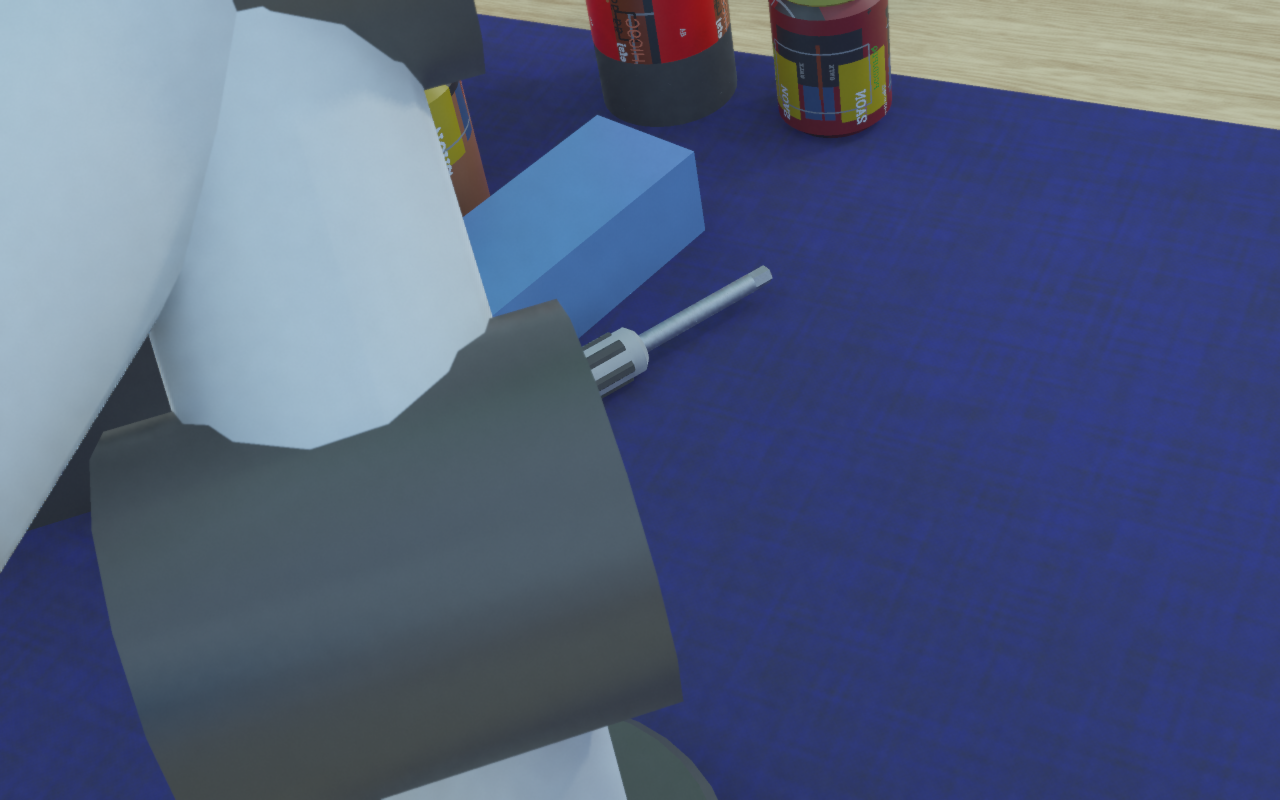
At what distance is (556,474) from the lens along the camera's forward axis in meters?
0.363

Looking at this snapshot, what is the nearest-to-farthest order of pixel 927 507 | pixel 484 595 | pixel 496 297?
pixel 484 595, pixel 927 507, pixel 496 297

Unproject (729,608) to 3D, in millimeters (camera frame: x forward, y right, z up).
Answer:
(629, 35, -82)

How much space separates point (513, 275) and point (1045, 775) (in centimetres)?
31.9

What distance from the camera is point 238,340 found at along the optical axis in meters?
0.372

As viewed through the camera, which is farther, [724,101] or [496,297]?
[724,101]

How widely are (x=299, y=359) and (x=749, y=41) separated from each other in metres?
1.774

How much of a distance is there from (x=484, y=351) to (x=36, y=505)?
10.7 cm

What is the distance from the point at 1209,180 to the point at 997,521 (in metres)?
0.245

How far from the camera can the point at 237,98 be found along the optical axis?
1.214 ft

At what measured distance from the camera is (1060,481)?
0.652 m

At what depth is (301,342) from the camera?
370mm

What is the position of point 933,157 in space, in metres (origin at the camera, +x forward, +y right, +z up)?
(0.822, 0.151, 0.124)

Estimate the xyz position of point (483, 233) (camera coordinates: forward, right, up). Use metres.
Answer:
(0.748, -0.073, 0.078)

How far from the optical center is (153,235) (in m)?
0.358

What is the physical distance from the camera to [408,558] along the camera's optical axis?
1.174ft

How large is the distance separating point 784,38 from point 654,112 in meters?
0.092

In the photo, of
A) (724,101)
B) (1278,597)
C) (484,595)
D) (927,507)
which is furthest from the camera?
(724,101)

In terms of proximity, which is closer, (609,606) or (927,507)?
(609,606)

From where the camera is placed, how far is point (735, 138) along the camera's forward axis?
0.858 meters

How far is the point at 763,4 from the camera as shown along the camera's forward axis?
2131 millimetres

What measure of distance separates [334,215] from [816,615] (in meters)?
0.311
